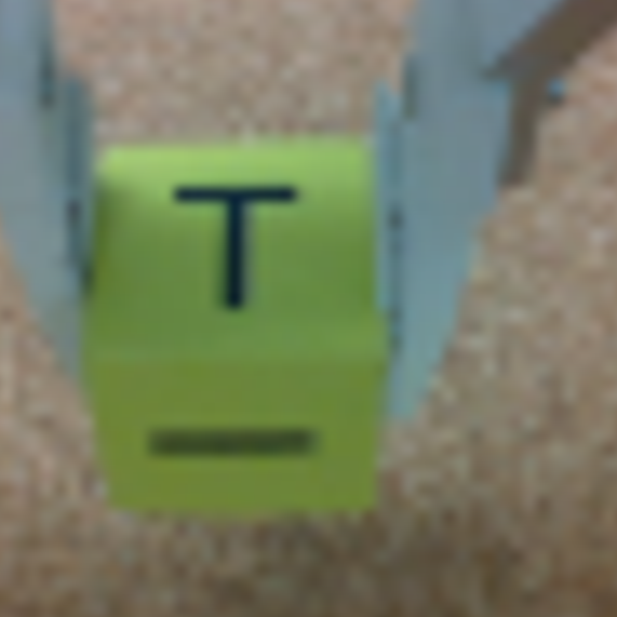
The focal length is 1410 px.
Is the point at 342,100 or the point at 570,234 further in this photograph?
the point at 342,100

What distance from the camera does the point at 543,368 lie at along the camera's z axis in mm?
264

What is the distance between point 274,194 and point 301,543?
79mm

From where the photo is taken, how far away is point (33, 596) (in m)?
0.23

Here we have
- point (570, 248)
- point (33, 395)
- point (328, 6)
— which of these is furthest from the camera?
point (328, 6)

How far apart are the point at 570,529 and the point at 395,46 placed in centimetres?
14.1

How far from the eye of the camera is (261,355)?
168 mm

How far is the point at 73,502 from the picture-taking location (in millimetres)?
242

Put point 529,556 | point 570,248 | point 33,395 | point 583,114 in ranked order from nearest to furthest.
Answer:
point 529,556 → point 33,395 → point 570,248 → point 583,114

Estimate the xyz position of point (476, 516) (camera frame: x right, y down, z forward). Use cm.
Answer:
(2.9, 3.6, 24.1)

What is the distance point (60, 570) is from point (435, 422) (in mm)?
71

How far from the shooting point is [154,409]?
0.585 ft

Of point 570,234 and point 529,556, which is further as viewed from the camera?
point 570,234

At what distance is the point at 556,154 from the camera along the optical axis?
1.007ft

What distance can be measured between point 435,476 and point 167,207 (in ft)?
0.29

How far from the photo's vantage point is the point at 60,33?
0.34 metres

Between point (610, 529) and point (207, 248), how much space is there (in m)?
0.10

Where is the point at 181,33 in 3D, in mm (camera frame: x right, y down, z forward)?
(-31, -66, 340)

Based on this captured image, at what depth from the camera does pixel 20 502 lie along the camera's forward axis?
0.24m

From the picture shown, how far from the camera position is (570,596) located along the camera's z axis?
23.0 centimetres

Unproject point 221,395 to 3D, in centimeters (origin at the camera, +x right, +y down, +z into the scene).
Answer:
(-1.1, 1.1, 17.5)

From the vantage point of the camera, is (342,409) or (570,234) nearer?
(342,409)

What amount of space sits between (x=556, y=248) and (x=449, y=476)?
6.3 cm
